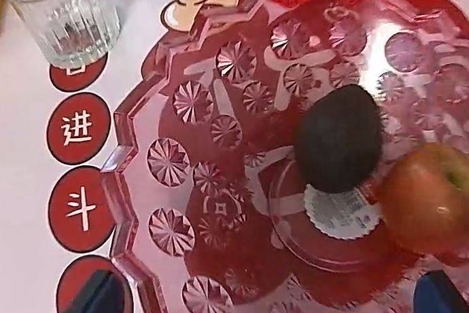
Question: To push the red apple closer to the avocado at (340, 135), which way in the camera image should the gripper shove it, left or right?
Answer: left

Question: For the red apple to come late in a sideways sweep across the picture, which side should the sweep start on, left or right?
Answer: left

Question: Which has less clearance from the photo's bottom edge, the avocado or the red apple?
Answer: the red apple

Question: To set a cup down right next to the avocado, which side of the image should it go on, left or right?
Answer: right

